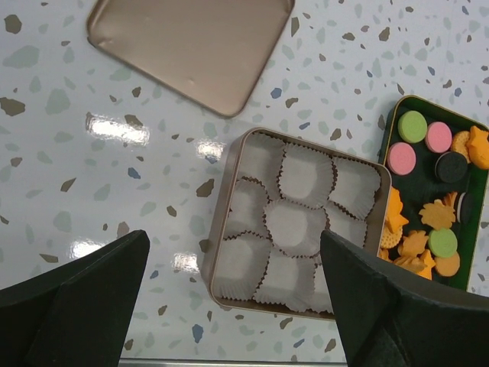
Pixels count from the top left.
Is it true that the pink cookie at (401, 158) is anywhere but the right half of the image? Answer: no
Which side, right or left, should the arm veer to avoid clipping the pink cookie? Answer: left
